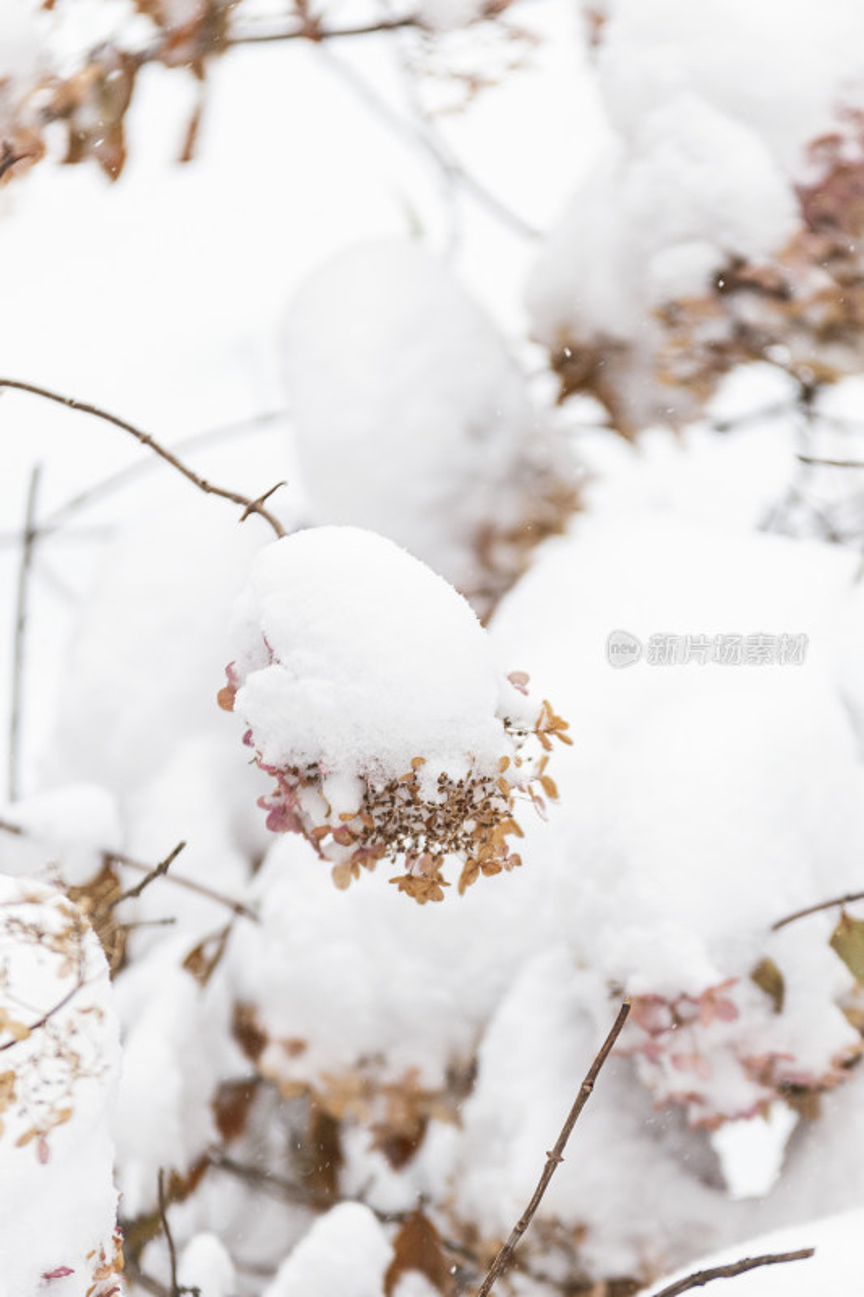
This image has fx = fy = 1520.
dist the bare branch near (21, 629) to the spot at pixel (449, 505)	230 mm.
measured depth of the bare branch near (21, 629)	768 mm.
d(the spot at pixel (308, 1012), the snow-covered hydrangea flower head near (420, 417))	310 mm.
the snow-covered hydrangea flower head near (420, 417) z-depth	803 mm.
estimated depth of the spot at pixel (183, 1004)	752 mm.
